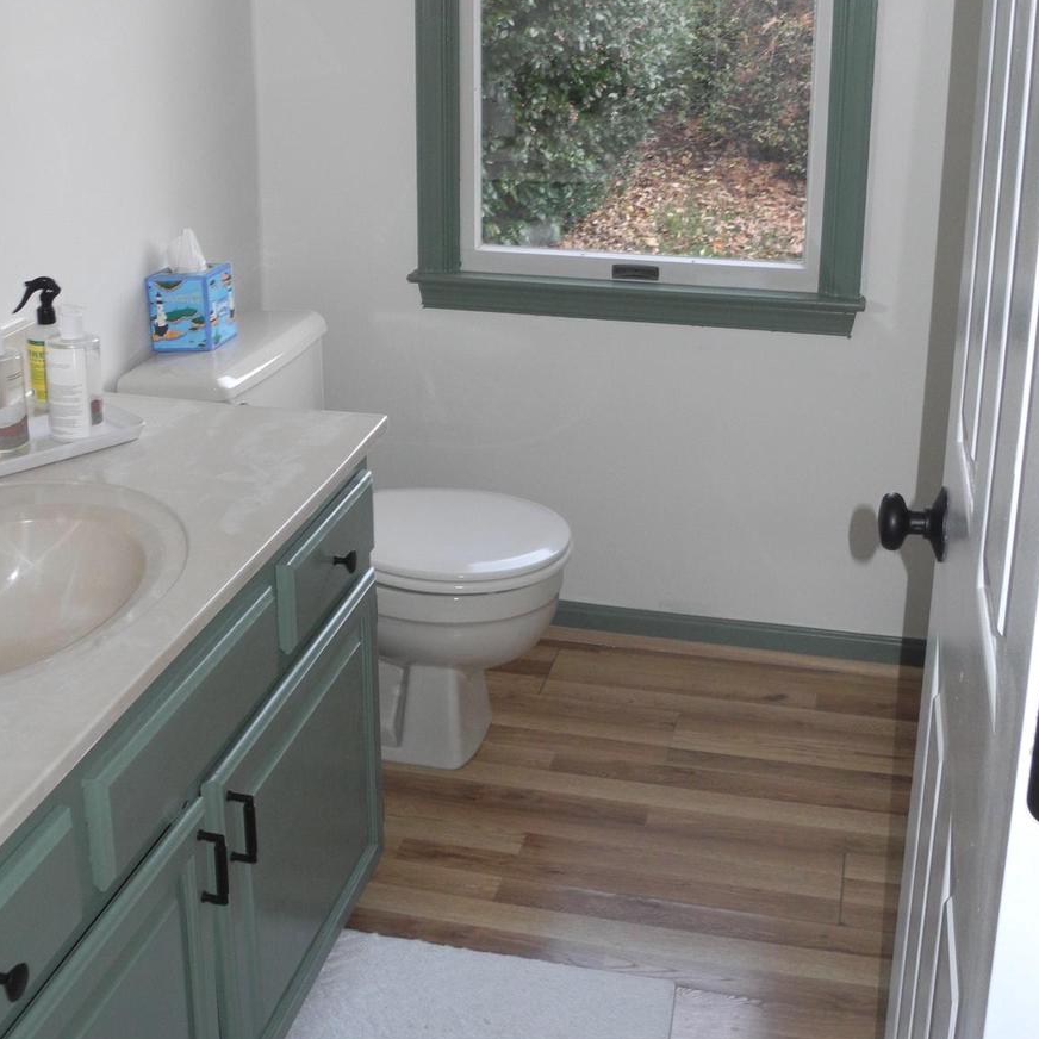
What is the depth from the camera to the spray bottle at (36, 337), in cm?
209.3
